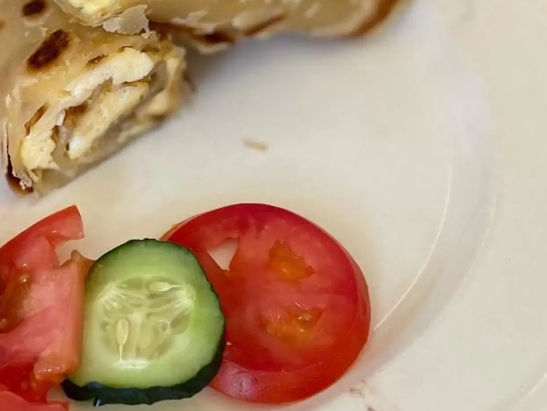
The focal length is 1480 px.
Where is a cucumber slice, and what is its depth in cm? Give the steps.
Position in the image: (147, 327)
Opposite edges: (122, 405), (175, 245)
Size in pixels = √((175 − 122)² + (405 − 245)²) = 169 px
Real size ≈ 3.4 cm
Depth = focal length × real size / size in pixels = 1480 × 3.4 / 169 = 29.8 cm
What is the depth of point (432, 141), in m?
0.36
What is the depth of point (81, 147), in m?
0.35
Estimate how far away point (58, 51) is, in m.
0.34
